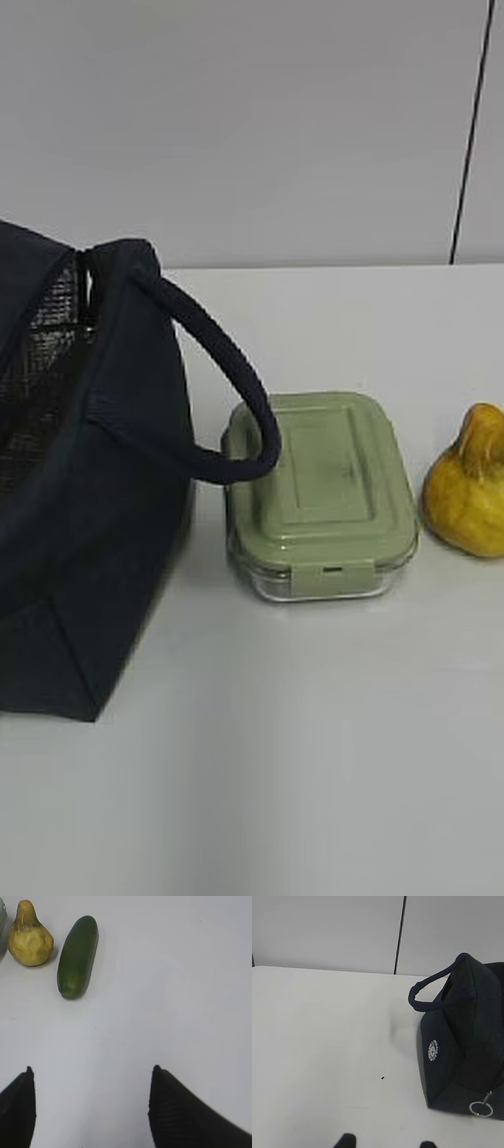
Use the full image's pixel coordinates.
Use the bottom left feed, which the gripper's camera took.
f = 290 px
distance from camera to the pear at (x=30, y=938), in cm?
41.5
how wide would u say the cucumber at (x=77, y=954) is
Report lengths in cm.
5.0
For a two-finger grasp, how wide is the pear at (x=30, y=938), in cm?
6.0
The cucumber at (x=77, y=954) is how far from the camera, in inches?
16.8
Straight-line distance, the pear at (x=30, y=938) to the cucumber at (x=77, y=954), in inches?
2.8
